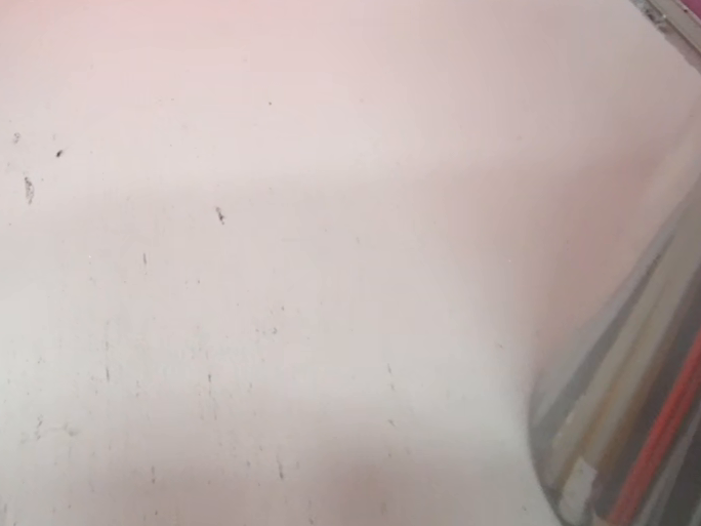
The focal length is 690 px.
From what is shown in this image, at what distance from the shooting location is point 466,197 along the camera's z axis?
0.893 feet

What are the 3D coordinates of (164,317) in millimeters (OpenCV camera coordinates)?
(-60, 17, 217)

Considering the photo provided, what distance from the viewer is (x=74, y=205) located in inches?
9.44

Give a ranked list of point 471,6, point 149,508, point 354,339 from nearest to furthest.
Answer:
point 149,508
point 354,339
point 471,6

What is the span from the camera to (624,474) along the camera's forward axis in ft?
0.614

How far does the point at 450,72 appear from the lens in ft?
1.050

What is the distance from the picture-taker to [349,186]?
26.7 centimetres

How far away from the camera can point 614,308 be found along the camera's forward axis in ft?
0.623

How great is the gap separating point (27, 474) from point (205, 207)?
107 mm

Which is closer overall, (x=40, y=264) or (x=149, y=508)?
(x=149, y=508)

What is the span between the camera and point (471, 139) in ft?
0.960

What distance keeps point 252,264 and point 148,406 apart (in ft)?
0.200

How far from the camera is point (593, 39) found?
349 mm

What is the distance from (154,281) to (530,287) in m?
0.123

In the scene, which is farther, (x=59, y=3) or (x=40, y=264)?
(x=59, y=3)

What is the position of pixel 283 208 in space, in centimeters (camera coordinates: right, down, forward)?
(-2.6, -1.9, 25.5)

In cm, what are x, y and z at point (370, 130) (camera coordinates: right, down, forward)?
(0.6, -5.1, 28.9)

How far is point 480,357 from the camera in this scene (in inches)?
9.05

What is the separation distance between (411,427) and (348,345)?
2.9 cm

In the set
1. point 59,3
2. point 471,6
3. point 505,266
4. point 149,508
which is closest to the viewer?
point 149,508

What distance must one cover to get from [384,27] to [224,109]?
3.76 inches

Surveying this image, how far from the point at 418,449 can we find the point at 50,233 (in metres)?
0.137

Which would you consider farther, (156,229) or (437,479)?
(156,229)
